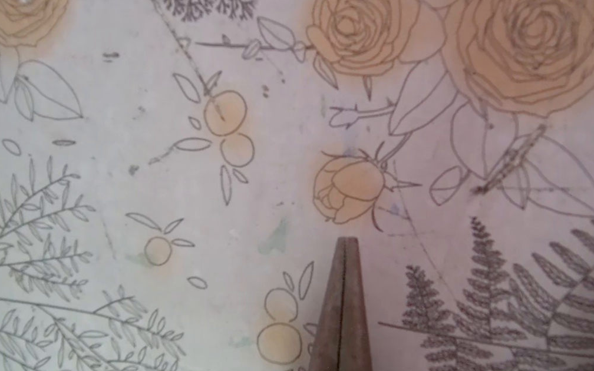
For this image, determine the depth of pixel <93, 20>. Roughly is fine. about 13 cm
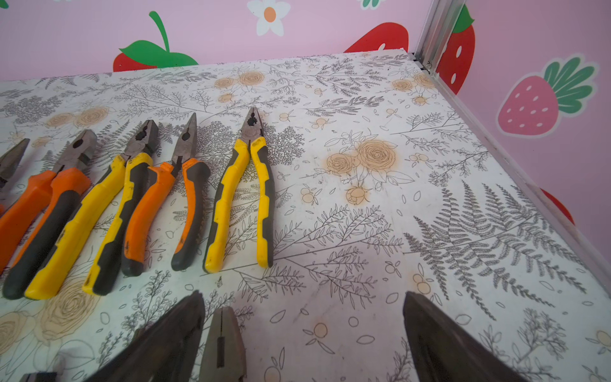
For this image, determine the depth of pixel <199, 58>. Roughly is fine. about 38 cm
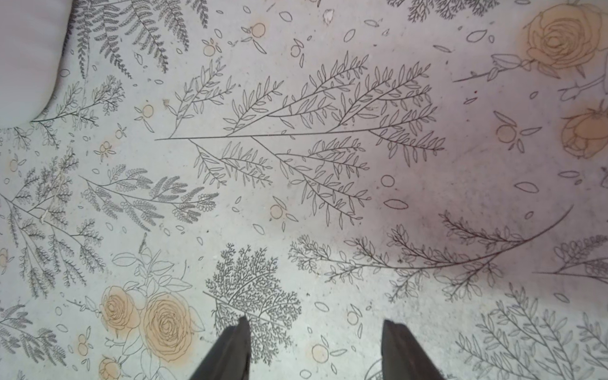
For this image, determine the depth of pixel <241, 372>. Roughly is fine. about 9 cm
